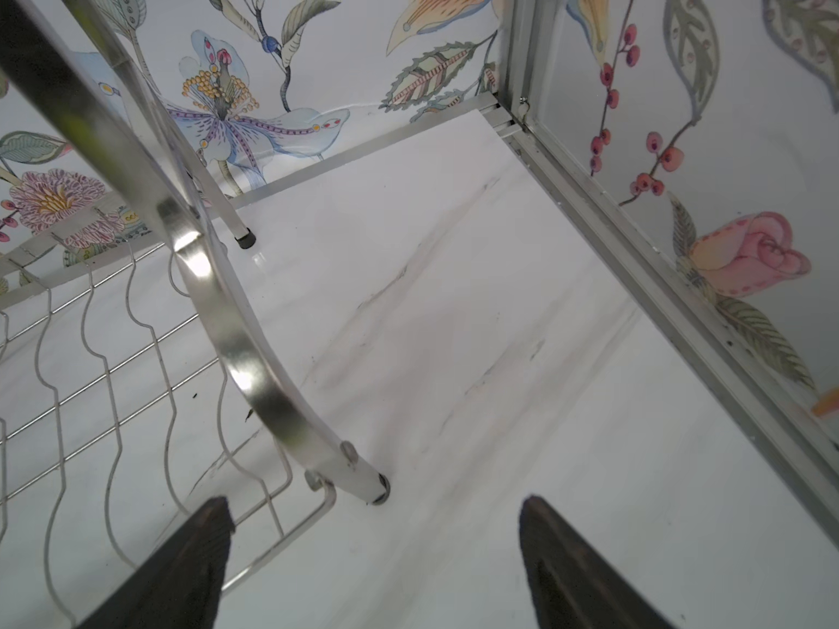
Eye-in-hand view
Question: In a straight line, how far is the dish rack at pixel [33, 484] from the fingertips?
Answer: approx 0.299 m

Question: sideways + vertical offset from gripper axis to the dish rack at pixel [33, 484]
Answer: 0.238 m left, 0.134 m down

